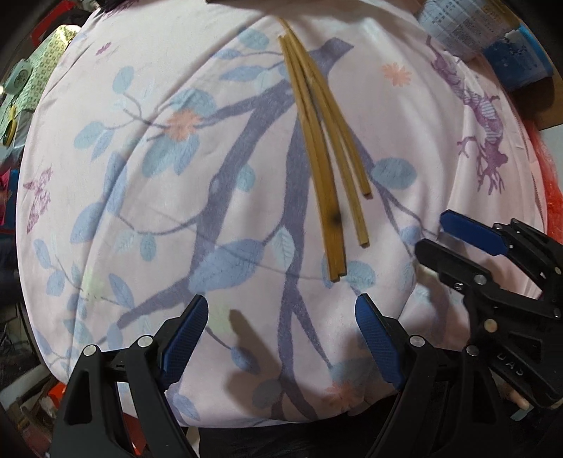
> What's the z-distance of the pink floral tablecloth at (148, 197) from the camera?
Close to 5.1 inches.
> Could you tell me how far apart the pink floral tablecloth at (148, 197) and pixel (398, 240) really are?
Around 7.3 inches, point to point.
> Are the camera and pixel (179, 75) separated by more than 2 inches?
yes
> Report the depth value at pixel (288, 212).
I'd estimate 5.5 inches.
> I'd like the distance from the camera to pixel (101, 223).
Maybe 4.9 inches.
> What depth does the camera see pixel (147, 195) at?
Maybe 5.1 inches.
